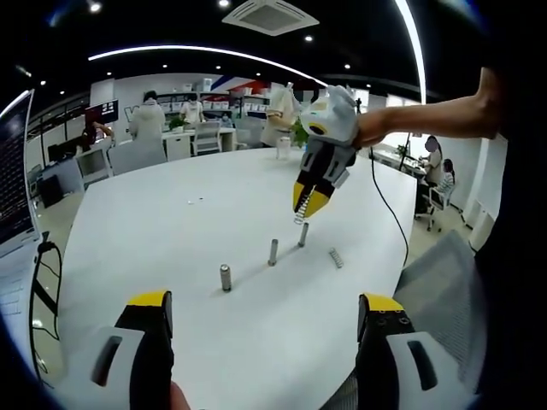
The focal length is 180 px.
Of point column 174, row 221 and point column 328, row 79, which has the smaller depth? point column 174, row 221
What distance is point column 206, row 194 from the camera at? 59.7 cm
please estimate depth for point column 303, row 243 39.9 cm
